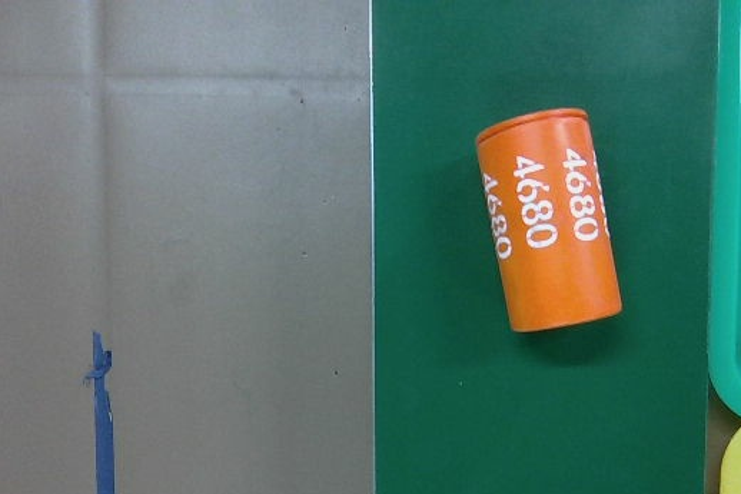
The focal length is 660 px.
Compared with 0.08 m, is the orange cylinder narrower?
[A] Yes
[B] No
A
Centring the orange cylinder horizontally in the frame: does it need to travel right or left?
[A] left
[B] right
A
